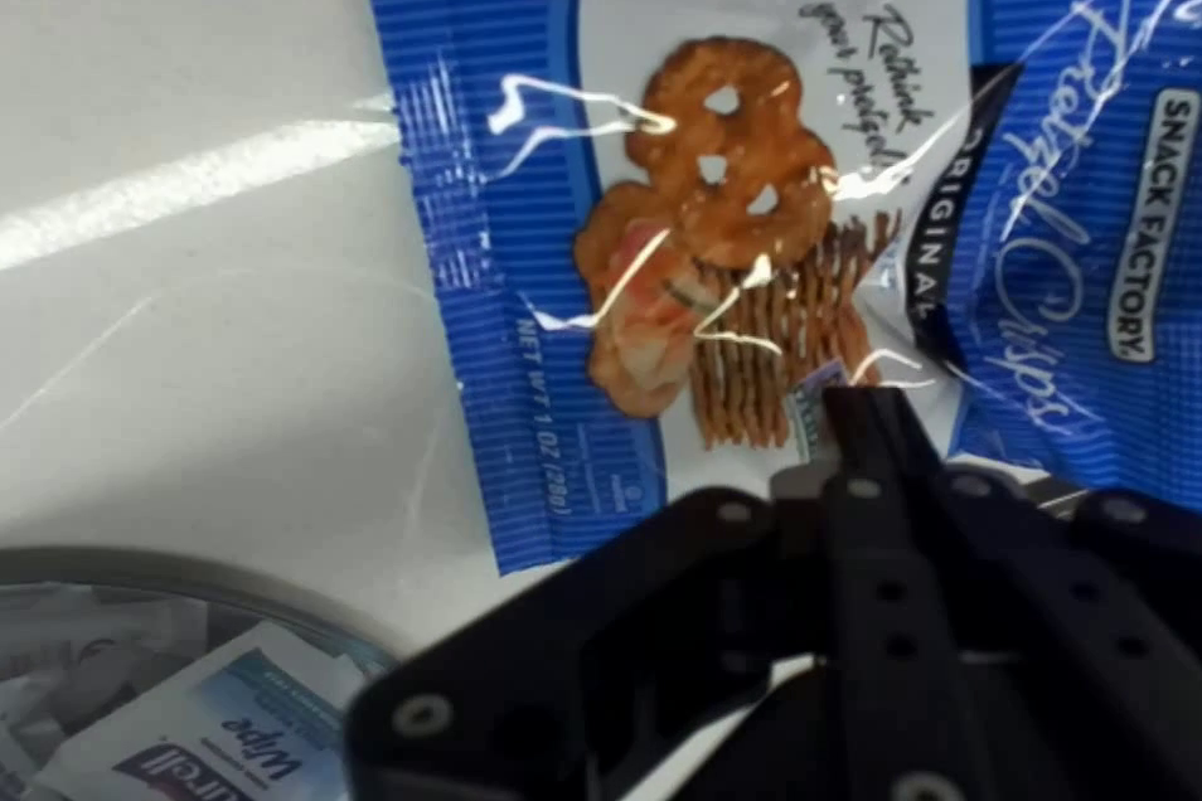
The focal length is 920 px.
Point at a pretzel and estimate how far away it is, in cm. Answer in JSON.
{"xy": [755, 135], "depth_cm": 17.9}
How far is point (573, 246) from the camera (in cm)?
18.7
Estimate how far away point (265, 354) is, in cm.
20.0
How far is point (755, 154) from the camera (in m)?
0.18
